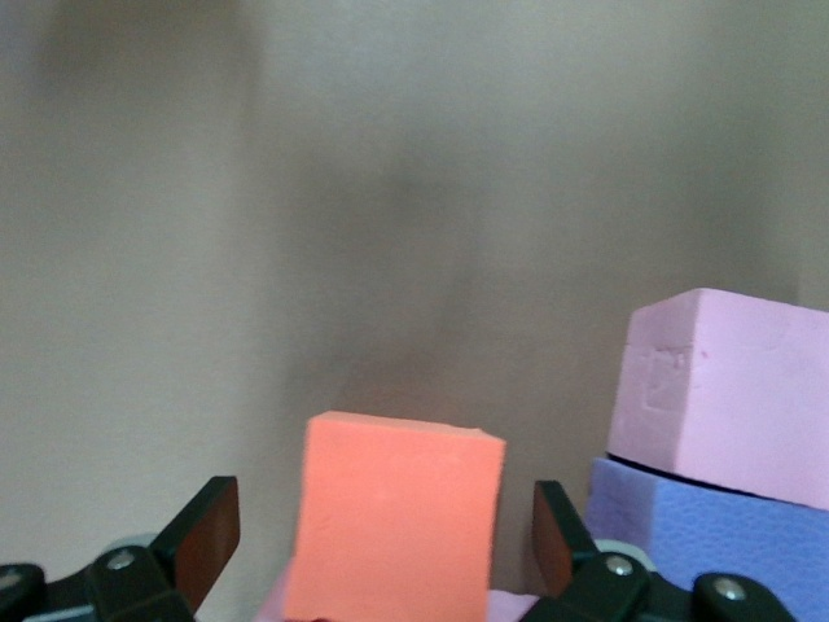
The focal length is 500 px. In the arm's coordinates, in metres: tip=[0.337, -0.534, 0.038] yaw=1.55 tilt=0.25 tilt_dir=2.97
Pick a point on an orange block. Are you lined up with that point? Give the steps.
Orange block: pixel (398, 491)
Spot straight below the gripper: (387, 506)
Offset right in the image ≈ 0.005 m
Offset up in the image ≈ 0.011 m
Image right, in the arm's axes = (cos(yaw), sin(yaw)) = (cos(1.55), sin(1.55)) = (0.021, 1.000)
Image up, in the arm's axes = (-sin(yaw), cos(yaw)) = (-1.000, 0.021)
Move = offset right · image right + offset up · image up = 0.005 · (0.021, 1.000) + 0.011 · (-1.000, 0.021) = (-0.011, 0.005) m
New position = tip + move = (0.337, -0.534) + (-0.011, 0.005) = (0.326, -0.529) m
Length of the move = √((-0.011)² + 0.005²) = 0.012 m
Lined up (within 0.02 m)? 0.012 < 0.02, so yes
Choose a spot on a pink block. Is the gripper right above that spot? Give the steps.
Pink block: pixel (723, 395)
Spot straight below the gripper: (387, 506)
Offset right in the image ≈ 0.111 m
Offset up in the image ≈ 0.034 m
Image right, in the arm's axes = (cos(yaw), sin(yaw)) = (cos(1.55), sin(1.55)) = (0.021, 1.000)
Image up, in the arm's axes = (-sin(yaw), cos(yaw)) = (-1.000, 0.021)
Move = offset right · image right + offset up · image up = 0.111 · (0.021, 1.000) + 0.034 · (-1.000, 0.021) = (-0.032, 0.112) m
New position = tip + move = (0.337, -0.534) + (-0.032, 0.112) = (0.305, -0.422) m
Length of the move = √((-0.032)² + 0.112²) = 0.116 m
Lined up (within 0.02 m)? 0.116 ≥ 0.02, so no
